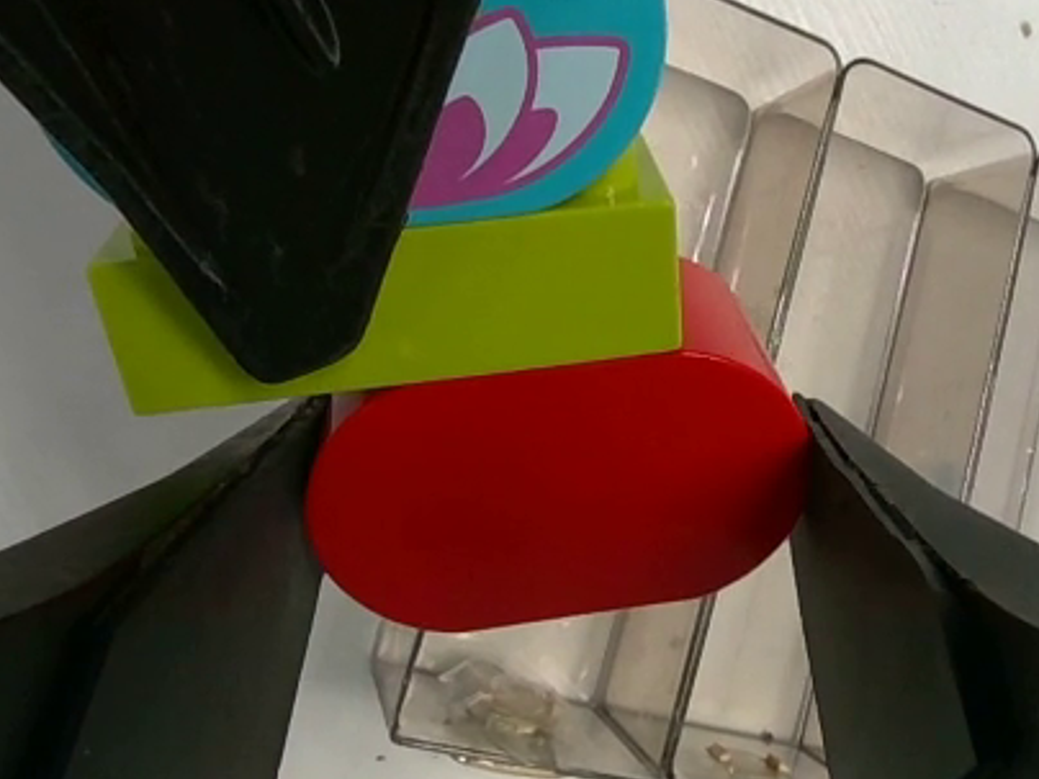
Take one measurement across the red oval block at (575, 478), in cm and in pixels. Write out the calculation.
True span ≈ 6.1 cm
Opposite edges: (336, 578), (785, 391)
Span in the image = sqrt((785 - 336)^2 + (578 - 391)^2) = 486 px
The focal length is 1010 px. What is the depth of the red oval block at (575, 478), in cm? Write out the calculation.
Distance = focal length * true span / span in the image = 1010 * 6.1 / 486 = 12.7 cm
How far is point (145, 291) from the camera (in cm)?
10.5
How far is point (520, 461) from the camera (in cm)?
12.3
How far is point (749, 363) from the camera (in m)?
0.12
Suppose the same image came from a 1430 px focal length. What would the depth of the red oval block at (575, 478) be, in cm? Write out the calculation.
Distance = focal length * true span / span in the image = 1430 * 6.1 / 486 = 17.9 cm
